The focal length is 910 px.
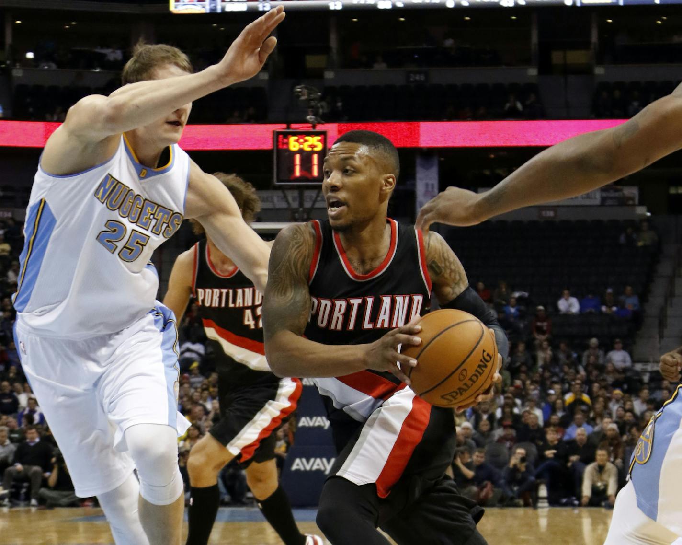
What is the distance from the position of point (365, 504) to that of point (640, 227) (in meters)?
17.4

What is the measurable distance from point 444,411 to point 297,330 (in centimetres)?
79

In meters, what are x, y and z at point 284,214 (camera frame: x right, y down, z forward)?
(-1.25, -1.27, 20.19)

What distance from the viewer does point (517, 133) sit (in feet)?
62.8

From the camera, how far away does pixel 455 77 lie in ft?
70.5

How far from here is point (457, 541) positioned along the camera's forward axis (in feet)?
11.3

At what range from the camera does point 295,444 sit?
977 centimetres

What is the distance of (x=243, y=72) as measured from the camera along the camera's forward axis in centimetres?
311

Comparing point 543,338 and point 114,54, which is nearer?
point 543,338

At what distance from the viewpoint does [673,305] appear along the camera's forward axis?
1842cm

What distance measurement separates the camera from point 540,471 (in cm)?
1028

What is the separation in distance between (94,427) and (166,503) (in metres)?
0.45

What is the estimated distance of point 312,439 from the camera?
31.9ft

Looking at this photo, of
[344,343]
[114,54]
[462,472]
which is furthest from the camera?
[114,54]

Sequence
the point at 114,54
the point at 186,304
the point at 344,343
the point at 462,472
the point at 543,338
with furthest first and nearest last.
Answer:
the point at 114,54 > the point at 543,338 > the point at 462,472 > the point at 186,304 > the point at 344,343

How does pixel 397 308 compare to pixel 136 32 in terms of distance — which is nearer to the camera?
pixel 397 308

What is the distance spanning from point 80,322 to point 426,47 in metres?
20.1

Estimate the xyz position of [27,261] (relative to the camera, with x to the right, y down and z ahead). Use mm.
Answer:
(-1317, -44, 3822)

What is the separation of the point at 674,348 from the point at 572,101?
662 cm

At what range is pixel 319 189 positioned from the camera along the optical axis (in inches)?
553

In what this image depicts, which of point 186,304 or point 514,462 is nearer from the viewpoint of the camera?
point 186,304

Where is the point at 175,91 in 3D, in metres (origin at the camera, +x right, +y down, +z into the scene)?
(-0.58, -0.63, 3.17)

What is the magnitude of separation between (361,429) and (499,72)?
62.9ft
